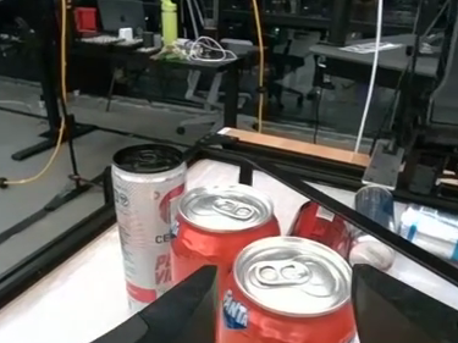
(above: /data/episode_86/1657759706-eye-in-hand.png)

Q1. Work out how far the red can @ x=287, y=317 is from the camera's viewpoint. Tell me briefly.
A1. 157mm, roughly.

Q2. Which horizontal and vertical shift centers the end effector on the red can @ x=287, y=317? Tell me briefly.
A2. Adjust 6mm right and 38mm down.

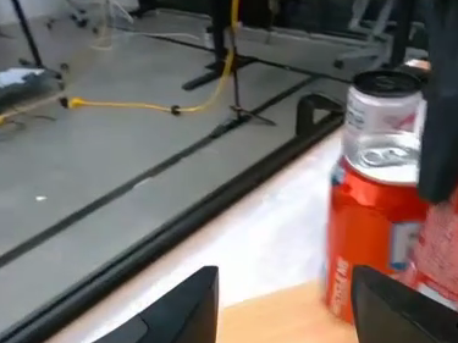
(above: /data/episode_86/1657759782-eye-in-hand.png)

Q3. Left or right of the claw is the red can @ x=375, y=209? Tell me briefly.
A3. Right, that's it.

